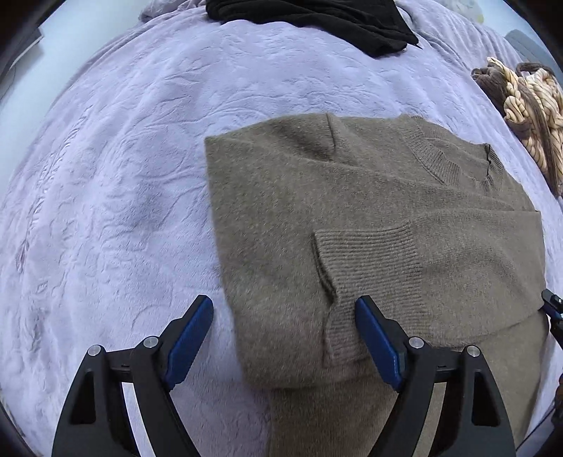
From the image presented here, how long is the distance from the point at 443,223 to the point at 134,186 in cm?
24.0

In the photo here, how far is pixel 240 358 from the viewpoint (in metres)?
0.11

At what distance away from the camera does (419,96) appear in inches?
7.58

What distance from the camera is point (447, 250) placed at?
0.433 feet

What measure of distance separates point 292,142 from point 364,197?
6.3 cm

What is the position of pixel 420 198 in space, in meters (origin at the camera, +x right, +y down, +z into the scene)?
(0.108, -0.031, 0.143)

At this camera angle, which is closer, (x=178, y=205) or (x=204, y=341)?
(x=204, y=341)

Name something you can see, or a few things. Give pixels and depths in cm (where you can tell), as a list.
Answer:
- collar [454, 158]: 16.1 cm
- ribbed cuff [369, 253]: 12.8 cm
- plush blanket [105, 175]: 13.1 cm
- taupe knit sweater [352, 210]: 13.6 cm
- black garment [316, 17]

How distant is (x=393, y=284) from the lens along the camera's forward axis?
12.3 centimetres

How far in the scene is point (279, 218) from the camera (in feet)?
0.41

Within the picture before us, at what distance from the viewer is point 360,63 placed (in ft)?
0.68

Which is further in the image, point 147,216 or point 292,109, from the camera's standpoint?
point 292,109

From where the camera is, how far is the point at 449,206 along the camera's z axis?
144mm

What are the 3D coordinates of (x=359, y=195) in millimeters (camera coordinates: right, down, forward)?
(52, -29, 139)

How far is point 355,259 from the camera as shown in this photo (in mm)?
125

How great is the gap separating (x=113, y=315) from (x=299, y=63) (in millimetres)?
299

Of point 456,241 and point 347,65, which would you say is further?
point 347,65

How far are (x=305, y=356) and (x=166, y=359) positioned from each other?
0.243 ft
